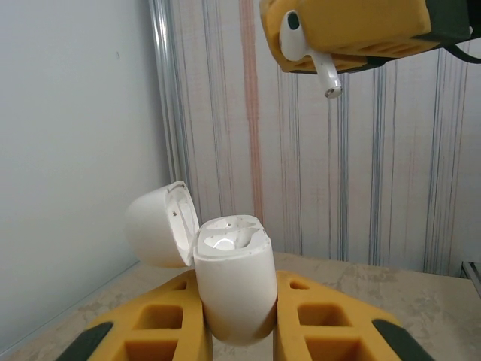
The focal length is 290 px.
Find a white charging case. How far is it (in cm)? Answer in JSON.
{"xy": [229, 248], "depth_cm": 7.1}
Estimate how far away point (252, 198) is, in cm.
82.3
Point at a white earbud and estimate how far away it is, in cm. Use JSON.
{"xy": [294, 48], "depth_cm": 9.9}
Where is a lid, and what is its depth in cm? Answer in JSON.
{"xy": [161, 218], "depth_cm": 7.3}
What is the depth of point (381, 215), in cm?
68.6
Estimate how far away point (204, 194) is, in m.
0.889
